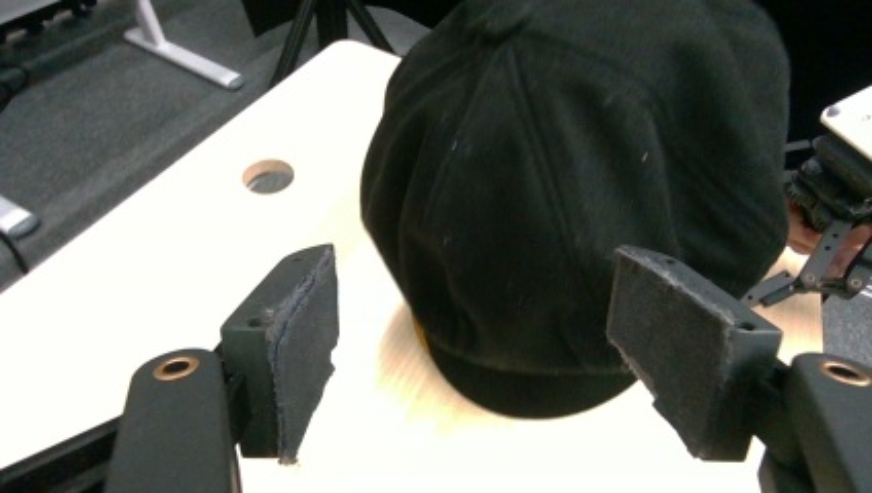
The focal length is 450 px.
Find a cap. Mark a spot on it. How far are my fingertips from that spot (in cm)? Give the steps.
Where the fingertips would meet: at (476, 272), depth ≈ 11.2 cm
Cap: at (587, 185), depth ≈ 15.8 cm
Forward = object depth − fingertip depth = 15.8 − 11.2 = 4.6 cm
Right of the fingertips ≈ 4.4 cm
Down from the fingertips ≈ -2.8 cm
Distance = √(forward² + right² + down²) = √(4.6² + 4.4² + (-2.8)²) = 7.0 cm
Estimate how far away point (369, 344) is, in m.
0.344
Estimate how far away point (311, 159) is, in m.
0.458
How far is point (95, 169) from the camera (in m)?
1.220
